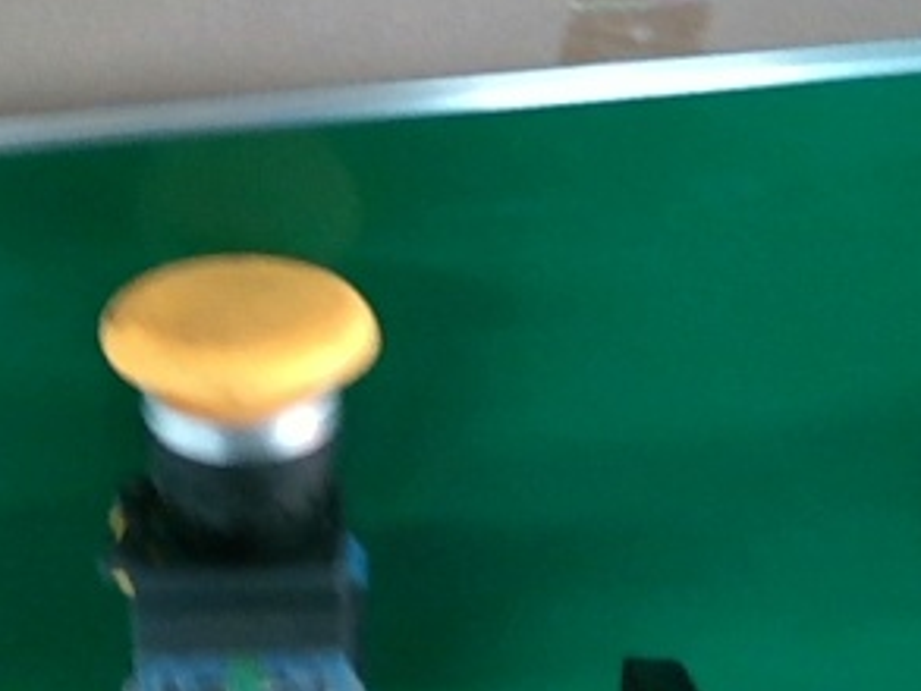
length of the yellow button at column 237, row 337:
4.1 centimetres
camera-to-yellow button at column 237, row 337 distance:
17.7 centimetres
